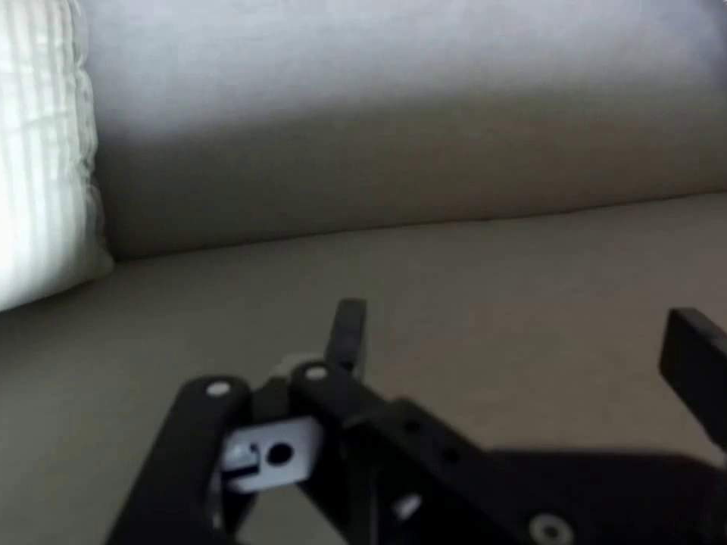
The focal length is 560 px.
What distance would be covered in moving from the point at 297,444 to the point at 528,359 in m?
0.286

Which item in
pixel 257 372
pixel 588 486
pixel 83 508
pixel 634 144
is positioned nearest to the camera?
pixel 588 486

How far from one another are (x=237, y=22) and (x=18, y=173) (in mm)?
191

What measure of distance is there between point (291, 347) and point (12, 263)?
19.6 cm

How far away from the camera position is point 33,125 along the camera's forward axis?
0.351 meters

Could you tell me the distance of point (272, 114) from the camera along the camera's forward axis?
46.9 cm

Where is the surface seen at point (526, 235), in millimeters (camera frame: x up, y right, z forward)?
(33, 148, 493)

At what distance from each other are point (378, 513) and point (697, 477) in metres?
0.055

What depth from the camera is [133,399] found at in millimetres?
359

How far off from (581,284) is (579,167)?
0.534 feet

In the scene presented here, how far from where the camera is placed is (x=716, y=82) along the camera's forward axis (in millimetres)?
524

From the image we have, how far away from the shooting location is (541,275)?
0.444 metres

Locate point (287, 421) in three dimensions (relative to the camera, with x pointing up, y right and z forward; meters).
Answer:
(-0.030, -0.015, 0.113)

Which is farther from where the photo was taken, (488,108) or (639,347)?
(488,108)

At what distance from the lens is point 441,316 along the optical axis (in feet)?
1.328

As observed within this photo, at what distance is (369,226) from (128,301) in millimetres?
218

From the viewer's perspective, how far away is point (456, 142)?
508 mm

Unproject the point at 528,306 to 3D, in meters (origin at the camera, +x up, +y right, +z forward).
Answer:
(-0.025, 0.125, 0.412)

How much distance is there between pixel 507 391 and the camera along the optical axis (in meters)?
0.355

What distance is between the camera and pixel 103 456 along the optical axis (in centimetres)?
32.8

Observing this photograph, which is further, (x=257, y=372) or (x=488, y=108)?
(x=488, y=108)

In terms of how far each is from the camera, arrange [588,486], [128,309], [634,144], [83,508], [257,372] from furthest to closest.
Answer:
[634,144]
[128,309]
[257,372]
[83,508]
[588,486]
